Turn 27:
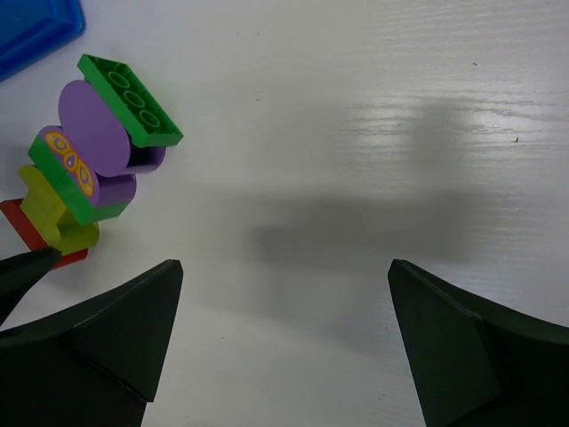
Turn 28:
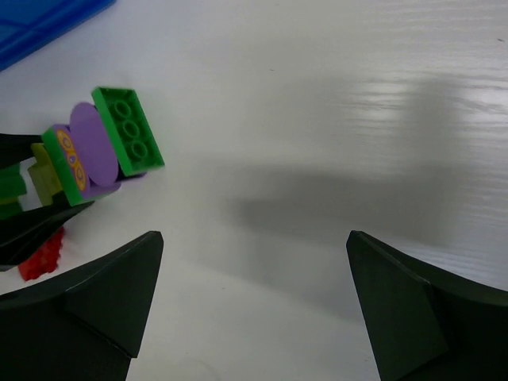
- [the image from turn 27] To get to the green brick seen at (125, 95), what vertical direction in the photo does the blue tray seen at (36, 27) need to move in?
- Down.
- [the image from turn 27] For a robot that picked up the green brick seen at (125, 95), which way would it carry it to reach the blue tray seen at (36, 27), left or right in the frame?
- Left.
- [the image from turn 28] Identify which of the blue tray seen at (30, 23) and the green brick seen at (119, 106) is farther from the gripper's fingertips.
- The blue tray.
